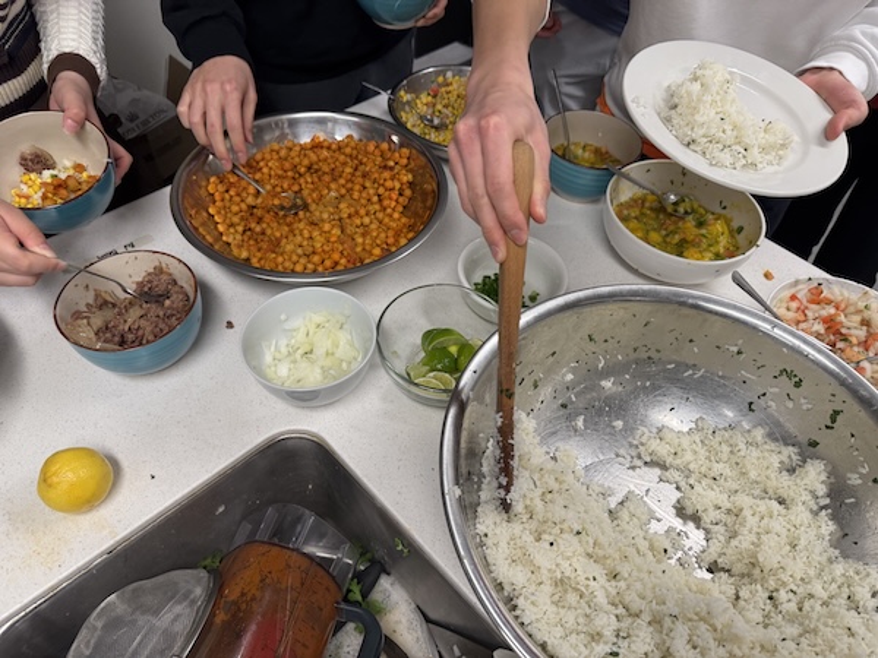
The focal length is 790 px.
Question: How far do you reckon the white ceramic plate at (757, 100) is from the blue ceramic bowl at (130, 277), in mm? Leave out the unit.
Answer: 770

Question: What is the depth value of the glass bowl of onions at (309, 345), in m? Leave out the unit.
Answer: 0.830

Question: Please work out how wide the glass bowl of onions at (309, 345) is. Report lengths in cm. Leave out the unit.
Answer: 14.0

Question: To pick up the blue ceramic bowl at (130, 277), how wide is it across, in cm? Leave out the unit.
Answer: 14.3

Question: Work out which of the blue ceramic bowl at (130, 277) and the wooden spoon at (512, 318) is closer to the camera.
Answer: wooden spoon

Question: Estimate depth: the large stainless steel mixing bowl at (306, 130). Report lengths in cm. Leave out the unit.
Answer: 103.1

